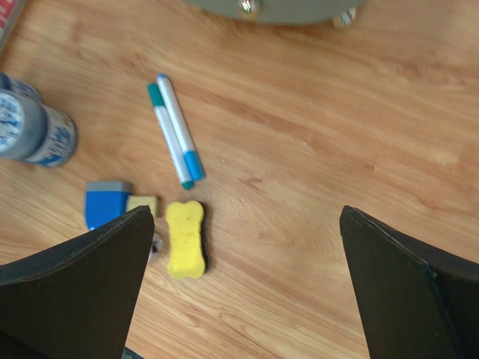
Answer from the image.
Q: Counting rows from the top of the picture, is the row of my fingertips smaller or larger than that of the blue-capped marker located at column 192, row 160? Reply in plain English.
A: The row number is larger for the fingertips.
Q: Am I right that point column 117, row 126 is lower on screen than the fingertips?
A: Nope.
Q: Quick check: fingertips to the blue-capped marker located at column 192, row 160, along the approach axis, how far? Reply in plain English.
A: Around 13.6cm forward.
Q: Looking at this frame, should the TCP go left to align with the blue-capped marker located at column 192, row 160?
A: Yep.
